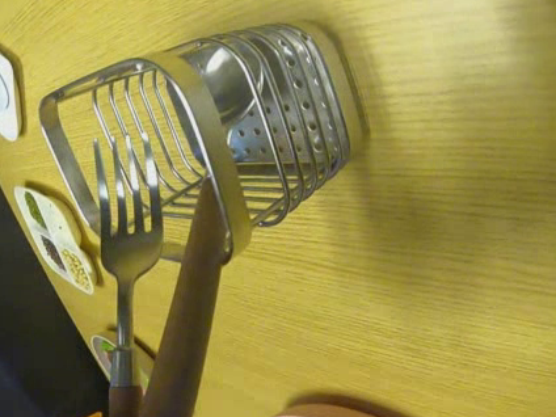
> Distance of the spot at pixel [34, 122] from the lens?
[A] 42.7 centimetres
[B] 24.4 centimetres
A
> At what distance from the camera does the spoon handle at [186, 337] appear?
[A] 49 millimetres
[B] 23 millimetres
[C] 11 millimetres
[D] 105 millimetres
D
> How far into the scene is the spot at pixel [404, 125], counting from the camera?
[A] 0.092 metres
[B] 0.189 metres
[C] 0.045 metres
B
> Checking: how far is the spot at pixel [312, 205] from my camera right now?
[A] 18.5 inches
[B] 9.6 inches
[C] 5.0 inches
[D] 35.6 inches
B
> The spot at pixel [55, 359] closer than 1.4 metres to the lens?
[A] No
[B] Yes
B
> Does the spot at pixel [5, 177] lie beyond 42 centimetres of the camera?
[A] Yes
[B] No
A
